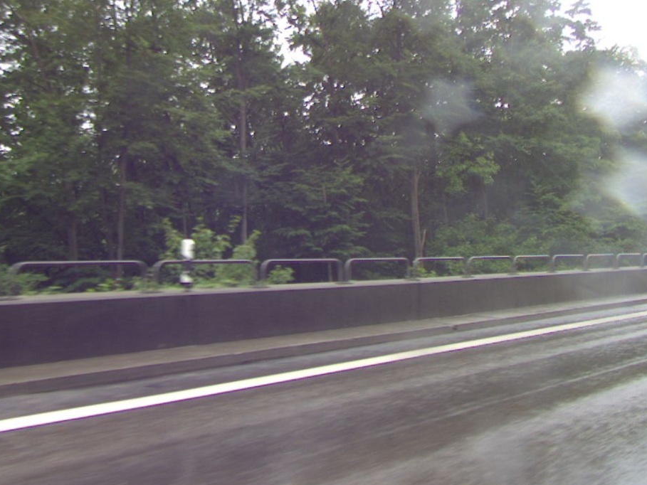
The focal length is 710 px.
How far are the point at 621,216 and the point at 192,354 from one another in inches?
1382

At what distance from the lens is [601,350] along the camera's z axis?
10.6m

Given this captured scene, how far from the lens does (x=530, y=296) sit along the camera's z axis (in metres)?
16.7

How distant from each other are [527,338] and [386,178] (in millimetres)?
30178

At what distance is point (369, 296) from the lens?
1221cm

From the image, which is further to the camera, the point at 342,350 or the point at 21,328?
the point at 342,350

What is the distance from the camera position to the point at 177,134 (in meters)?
23.7

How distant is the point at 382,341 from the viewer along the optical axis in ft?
36.0

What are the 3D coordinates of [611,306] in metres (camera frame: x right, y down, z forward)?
(6.55, 1.44, 17.82)

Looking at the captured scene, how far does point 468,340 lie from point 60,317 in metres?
6.34

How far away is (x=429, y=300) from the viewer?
13.6 meters

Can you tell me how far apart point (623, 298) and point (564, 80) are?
33.2m

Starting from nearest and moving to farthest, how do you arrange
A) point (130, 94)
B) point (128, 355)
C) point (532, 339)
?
point (128, 355) < point (532, 339) < point (130, 94)

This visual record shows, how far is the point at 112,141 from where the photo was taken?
23501 mm

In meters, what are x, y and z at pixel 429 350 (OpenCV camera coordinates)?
(1.42, 1.45, 10.20)

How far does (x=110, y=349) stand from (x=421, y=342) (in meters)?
5.00

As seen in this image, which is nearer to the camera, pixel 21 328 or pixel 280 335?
pixel 21 328

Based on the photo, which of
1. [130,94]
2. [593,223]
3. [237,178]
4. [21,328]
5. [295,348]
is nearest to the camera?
[21,328]

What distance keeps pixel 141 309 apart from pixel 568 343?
259 inches

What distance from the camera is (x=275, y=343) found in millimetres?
9486

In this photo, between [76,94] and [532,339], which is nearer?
[532,339]

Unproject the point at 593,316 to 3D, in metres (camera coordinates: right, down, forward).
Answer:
(5.31, 1.44, 15.34)

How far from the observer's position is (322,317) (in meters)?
11.3
